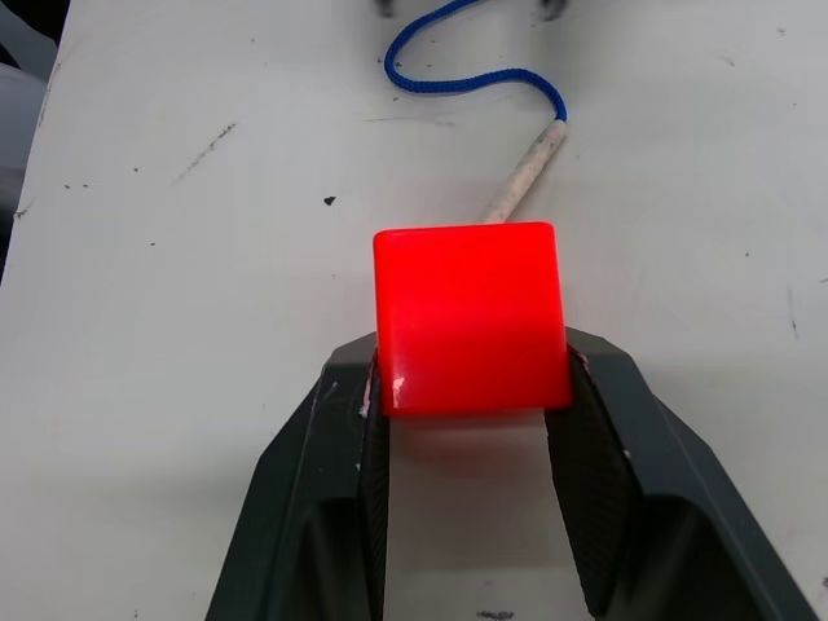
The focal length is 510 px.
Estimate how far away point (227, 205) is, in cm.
11.3
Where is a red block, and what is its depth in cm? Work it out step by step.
Position in the image: (470, 309)
Opposite edges: (465, 227), (476, 411)
Apparent size = √((476 − 465)² + (411 − 227)²) = 184 px
Actual size ≈ 2.9 cm
Depth = focal length × actual size / apparent size = 510 × 2.9 / 184 = 8.0 cm
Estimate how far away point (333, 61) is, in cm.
12.5
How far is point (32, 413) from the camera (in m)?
0.098
